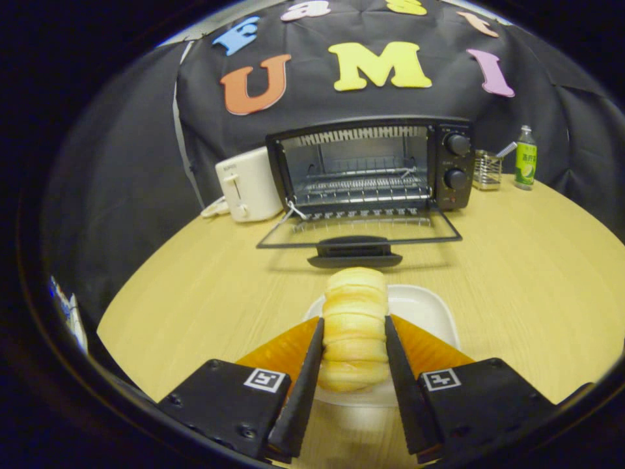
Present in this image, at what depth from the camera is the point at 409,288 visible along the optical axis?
183mm

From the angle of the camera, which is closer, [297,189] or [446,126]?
[446,126]

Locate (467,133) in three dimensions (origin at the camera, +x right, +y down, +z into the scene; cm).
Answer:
(21.4, -17.7, 21.5)

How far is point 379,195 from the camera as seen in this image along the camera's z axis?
0.331m

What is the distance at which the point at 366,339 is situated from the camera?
11.0 cm

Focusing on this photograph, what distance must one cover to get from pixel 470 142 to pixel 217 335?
17.31 inches

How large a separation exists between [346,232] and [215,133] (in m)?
0.787

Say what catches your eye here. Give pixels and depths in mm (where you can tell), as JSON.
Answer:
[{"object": "green bottle", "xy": [525, 157], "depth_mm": 286}, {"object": "toaster oven", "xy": [371, 166], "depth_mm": 481}, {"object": "white plate", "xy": [426, 305], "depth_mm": 167}, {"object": "bread roll", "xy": [355, 325], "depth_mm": 119}, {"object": "wire mesh holder", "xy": [487, 171]}, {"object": "dark handle", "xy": [355, 252], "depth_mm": 226}]

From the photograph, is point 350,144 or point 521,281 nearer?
point 521,281

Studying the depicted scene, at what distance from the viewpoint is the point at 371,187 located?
1.265ft

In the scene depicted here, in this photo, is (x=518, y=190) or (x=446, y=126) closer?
(x=446, y=126)

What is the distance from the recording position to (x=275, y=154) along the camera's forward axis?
31.9cm

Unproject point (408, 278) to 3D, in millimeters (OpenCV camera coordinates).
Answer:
(103, 55, 210)

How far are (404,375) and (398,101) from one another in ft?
2.536

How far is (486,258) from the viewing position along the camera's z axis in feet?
0.644

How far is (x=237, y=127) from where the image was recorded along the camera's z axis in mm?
702

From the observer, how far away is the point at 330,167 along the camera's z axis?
0.512m

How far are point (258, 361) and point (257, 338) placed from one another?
0.112 m
